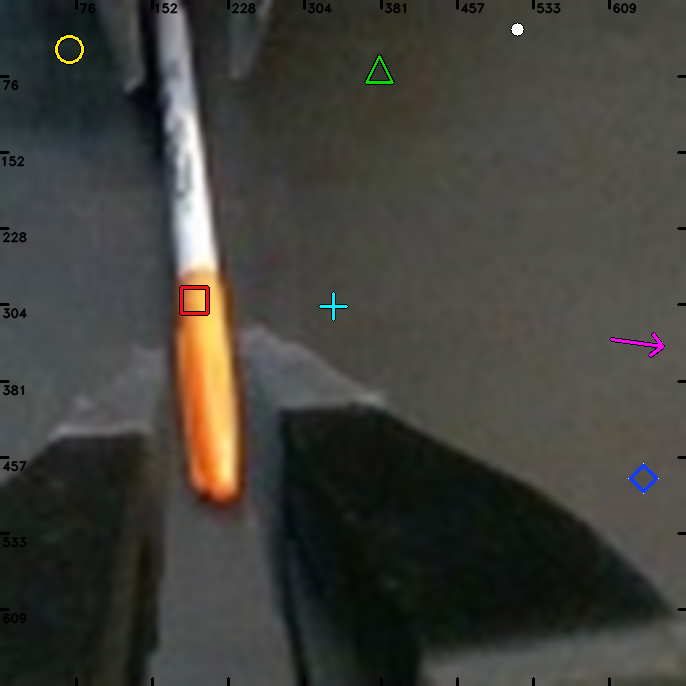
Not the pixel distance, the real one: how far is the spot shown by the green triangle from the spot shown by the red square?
The 3D distance between the spot shown by the green triangle and the spot shown by the red square comes to 0.106 metres.
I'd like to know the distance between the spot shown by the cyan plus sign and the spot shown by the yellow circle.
Straight-line distance, the spot shown by the cyan plus sign to the spot shown by the yellow circle: 0.116 metres.
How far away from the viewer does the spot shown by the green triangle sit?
From the viewpoint of this photo, the spot shown by the green triangle is 0.369 metres away.
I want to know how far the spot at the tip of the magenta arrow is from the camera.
The z-distance from the camera to the spot at the tip of the magenta arrow is 0.346 metres.
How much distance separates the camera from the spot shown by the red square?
The scene depth at the spot shown by the red square is 0.307 metres.
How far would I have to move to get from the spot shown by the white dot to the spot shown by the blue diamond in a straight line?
The spot shown by the white dot and the spot shown by the blue diamond are 0.132 metres apart.
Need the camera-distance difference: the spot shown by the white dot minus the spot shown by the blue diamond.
Behind the spot shown by the blue diamond, at a greater camera distance, sits the spot shown by the white dot, by 0.059 metres.
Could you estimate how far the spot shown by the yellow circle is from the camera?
The distance between the lens and the spot shown by the yellow circle is 0.350 metres.
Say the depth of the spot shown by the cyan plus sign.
The depth of the spot shown by the cyan plus sign is 0.330 metres.
